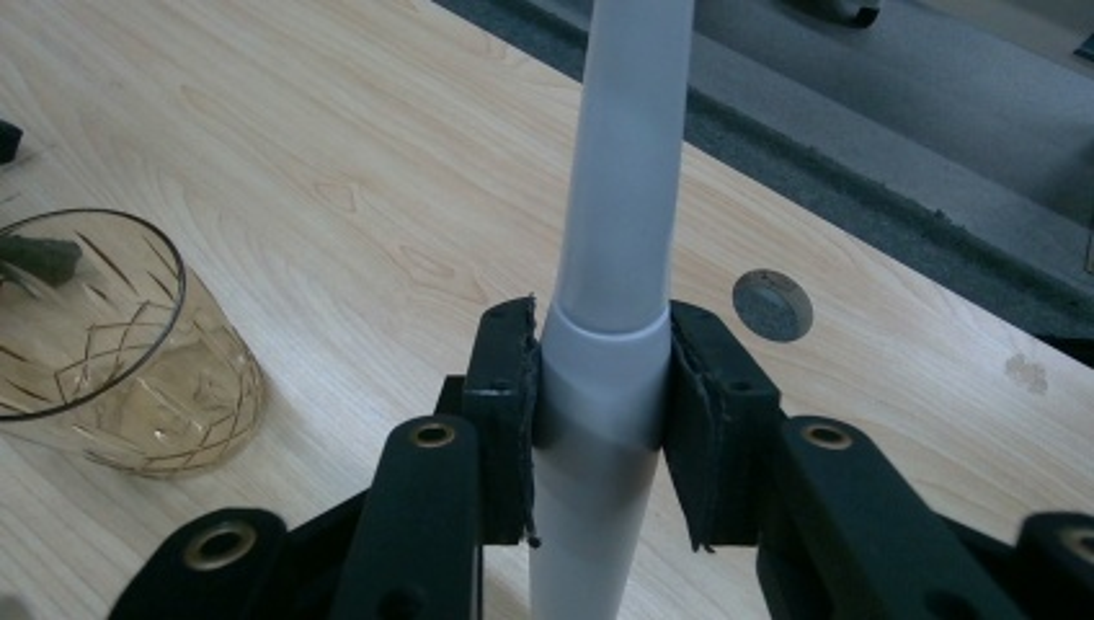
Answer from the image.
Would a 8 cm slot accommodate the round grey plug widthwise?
Yes.
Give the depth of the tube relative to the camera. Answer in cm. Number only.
7.5
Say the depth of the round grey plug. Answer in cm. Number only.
33.7
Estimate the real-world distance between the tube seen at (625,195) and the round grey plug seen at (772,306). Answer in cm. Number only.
29.1
